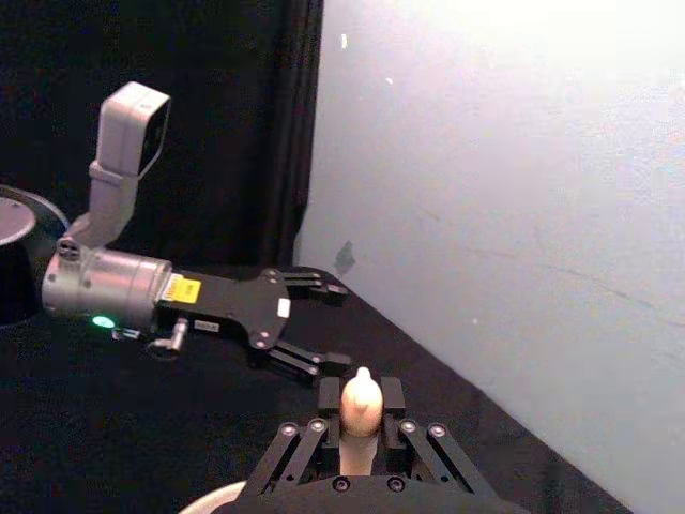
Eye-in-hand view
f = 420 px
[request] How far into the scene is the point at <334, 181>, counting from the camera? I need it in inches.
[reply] Around 33.1 inches.
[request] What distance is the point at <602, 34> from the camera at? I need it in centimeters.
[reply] 38.9 centimeters.
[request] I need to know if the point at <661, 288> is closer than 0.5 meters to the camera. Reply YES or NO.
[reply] YES
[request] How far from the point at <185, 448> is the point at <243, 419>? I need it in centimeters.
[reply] Around 6.0 centimeters, point to point.
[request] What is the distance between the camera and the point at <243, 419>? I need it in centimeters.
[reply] It's 40.1 centimeters away.
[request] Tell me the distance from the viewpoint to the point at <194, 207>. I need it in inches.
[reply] Close to 35.4 inches.
